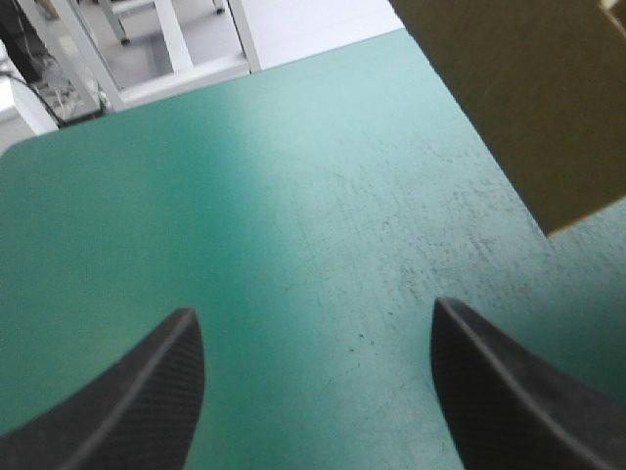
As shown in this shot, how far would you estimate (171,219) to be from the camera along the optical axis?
19.36 inches

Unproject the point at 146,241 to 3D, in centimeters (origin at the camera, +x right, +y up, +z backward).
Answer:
(-16.0, -3.0, -47.7)

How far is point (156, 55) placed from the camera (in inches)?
92.26

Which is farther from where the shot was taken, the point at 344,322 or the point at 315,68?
the point at 315,68

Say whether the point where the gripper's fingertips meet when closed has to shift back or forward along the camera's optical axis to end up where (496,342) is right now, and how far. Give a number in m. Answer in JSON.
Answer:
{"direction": "back", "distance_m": 0.027}

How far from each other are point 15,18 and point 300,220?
1881mm

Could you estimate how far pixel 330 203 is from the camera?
0.472 meters

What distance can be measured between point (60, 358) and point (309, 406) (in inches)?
8.44

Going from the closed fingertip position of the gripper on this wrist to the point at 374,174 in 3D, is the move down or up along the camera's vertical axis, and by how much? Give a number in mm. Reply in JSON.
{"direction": "up", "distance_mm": 68}

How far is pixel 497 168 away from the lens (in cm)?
46.7

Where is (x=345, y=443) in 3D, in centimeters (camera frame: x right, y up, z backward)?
(2.4, -15.2, -31.9)

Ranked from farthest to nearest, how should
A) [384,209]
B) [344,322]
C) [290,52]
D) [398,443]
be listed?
1. [290,52]
2. [384,209]
3. [344,322]
4. [398,443]

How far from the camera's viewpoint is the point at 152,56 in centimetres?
234.3

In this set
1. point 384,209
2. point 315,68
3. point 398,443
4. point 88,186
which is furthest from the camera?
point 315,68

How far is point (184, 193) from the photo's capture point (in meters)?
0.517

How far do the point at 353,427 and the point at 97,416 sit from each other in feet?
0.929

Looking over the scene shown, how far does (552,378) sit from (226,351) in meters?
0.326

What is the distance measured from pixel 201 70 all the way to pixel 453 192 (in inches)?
66.05

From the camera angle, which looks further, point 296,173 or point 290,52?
point 290,52

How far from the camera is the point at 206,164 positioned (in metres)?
0.546

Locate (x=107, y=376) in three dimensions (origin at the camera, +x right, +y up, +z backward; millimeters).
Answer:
(-35, -29, -86)

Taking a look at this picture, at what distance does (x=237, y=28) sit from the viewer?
170.6 cm

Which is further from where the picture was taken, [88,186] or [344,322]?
[88,186]

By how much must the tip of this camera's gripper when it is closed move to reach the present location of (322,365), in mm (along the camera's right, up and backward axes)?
(8, -83, -238)

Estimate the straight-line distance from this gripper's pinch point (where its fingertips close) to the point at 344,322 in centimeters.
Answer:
26.6

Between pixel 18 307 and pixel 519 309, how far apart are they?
0.431 metres

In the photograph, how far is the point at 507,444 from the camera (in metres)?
0.079
